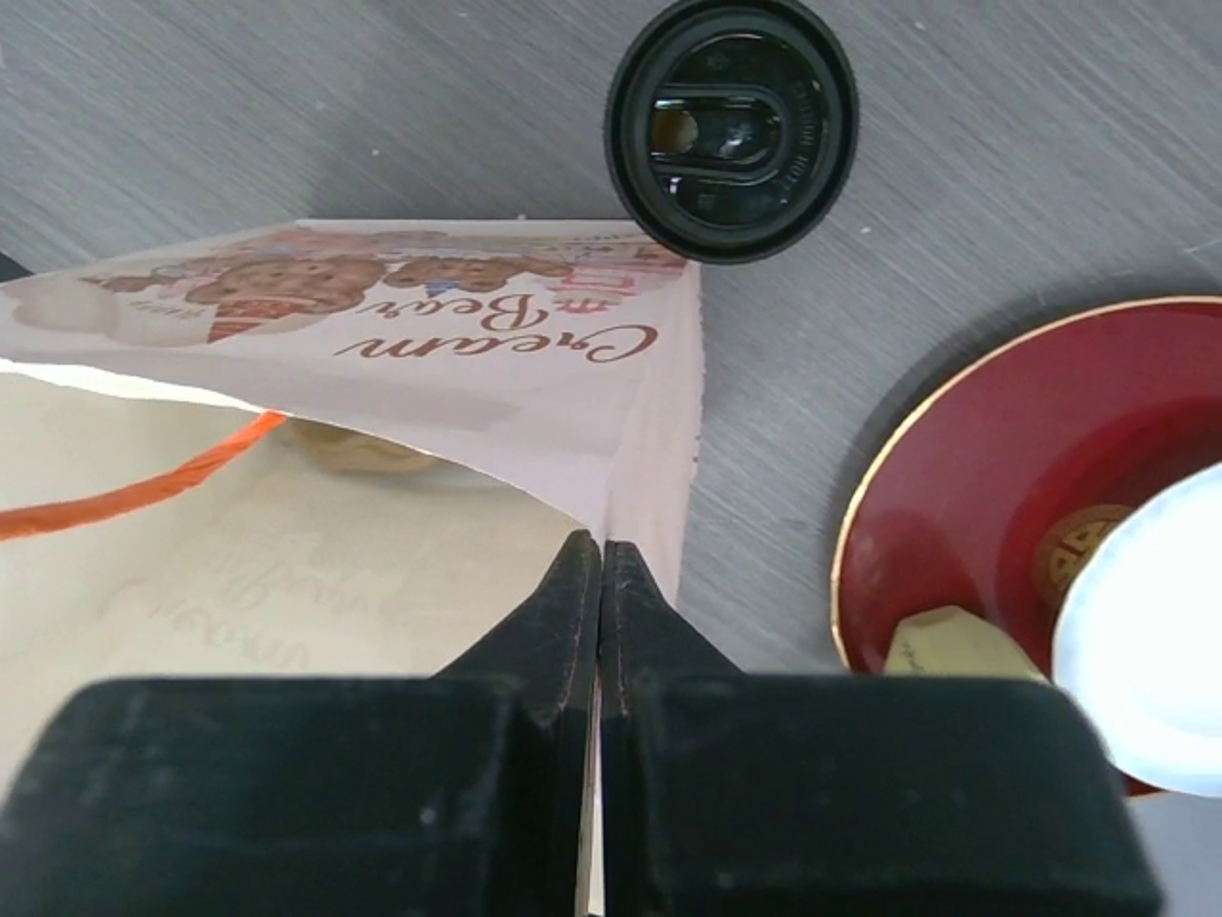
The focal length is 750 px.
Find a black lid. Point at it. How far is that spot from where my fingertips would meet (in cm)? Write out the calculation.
Where the fingertips would meet: at (599, 548), depth: about 14.9 cm
Black lid: at (732, 109), depth: about 24.6 cm
Forward = object depth - fingertip depth = 24.6 - 14.9 = 9.7 cm
Right of the fingertips: about 4.2 cm
Down from the fingertips: about -13.3 cm
Total distance = sqrt(forward^2 + right^2 + down^2) = sqrt(9.7^2 + 4.2^2 + (-13.3)^2) = 17.0 cm
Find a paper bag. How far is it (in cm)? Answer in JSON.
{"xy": [520, 352], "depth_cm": 19.1}
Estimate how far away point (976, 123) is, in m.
0.350
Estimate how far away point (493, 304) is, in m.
0.227
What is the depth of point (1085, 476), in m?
0.402
